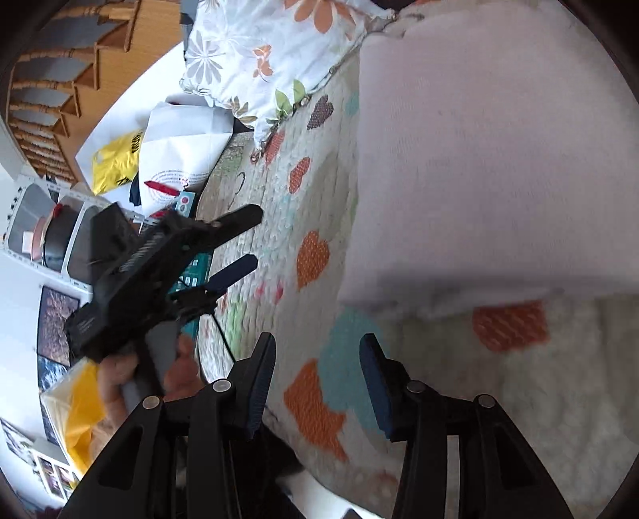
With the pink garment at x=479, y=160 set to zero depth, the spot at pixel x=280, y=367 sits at 16.2 cm.
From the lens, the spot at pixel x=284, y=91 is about 38.0 cm away.
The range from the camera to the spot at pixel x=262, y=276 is 33.5 cm.
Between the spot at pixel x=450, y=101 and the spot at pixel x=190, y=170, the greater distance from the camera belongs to the spot at pixel x=190, y=170.
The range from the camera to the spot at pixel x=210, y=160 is 69.8 cm.
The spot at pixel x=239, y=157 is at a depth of 71.7 cm.
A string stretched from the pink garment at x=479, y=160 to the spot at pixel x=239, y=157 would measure 79.1 cm.
